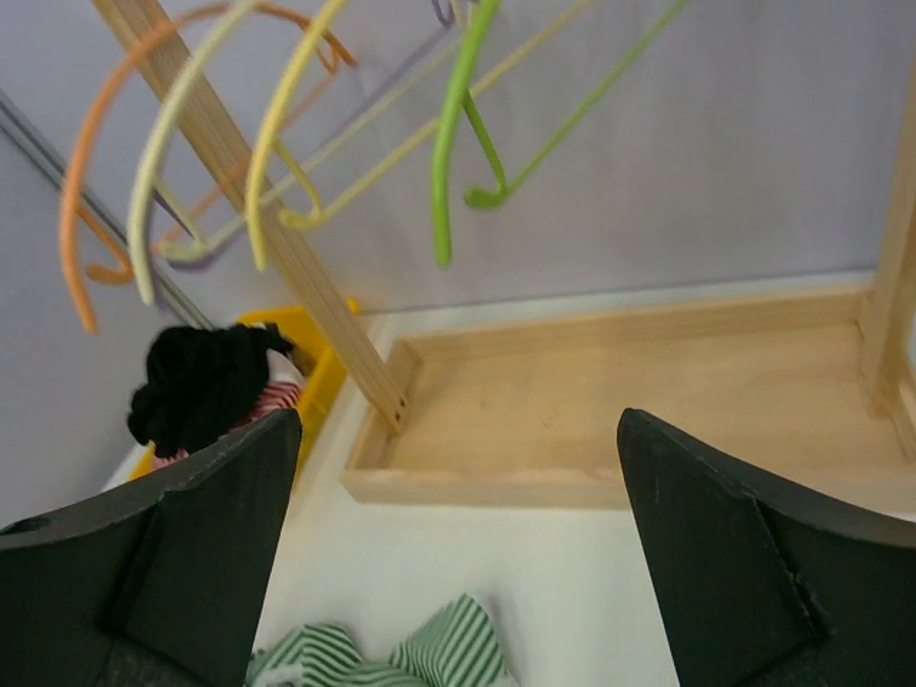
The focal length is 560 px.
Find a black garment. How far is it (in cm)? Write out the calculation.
Location: (208, 375)
Edge pixels: (156, 444), (236, 325)
Size in the image = sqrt((236 - 156)^2 + (444 - 325)^2) = 143 px
Actual size: about 17.7 cm
Distance from the camera = focal length * actual size / size in the image = 560 * 17.7 / 143 = 69.3 cm
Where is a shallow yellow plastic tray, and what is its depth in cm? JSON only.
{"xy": [294, 322], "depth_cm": 91.8}
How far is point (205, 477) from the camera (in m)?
0.096
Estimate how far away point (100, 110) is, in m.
0.392
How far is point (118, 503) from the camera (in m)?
0.085
